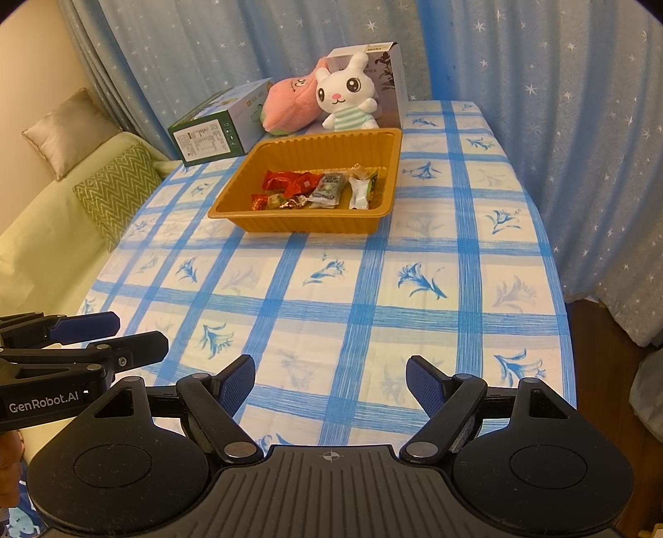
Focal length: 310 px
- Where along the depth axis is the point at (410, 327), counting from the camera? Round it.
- Around 32 cm.
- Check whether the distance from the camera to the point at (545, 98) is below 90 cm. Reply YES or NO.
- YES.
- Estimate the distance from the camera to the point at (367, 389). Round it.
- Around 29 cm.
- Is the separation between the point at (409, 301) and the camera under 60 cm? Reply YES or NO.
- YES.
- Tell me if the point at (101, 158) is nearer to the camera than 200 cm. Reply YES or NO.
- YES.
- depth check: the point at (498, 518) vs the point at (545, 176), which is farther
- The point at (545, 176).
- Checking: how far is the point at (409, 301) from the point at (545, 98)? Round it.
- Around 67 cm.
